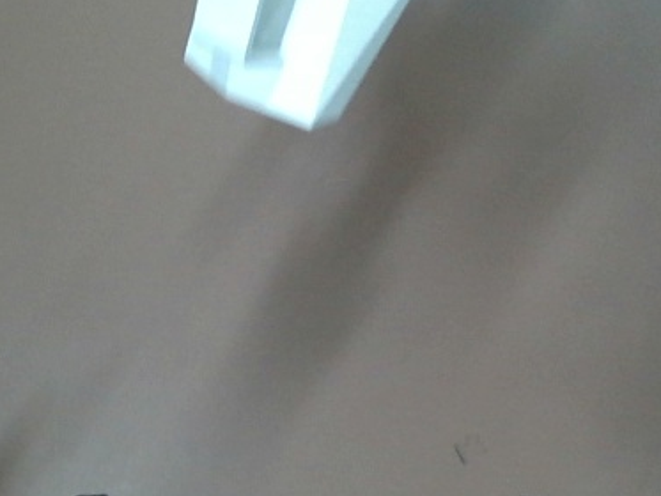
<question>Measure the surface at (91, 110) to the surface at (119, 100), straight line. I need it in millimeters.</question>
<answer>approximately 27 millimeters</answer>
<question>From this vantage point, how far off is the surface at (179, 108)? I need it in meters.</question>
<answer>approximately 0.616 meters</answer>
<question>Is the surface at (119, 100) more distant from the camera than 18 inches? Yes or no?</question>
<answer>yes</answer>
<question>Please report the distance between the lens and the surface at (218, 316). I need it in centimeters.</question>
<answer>approximately 60.8 centimeters</answer>
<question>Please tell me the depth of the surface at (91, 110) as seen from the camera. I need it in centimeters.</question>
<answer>approximately 61.9 centimeters</answer>
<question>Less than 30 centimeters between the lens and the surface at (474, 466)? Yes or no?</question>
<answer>no</answer>
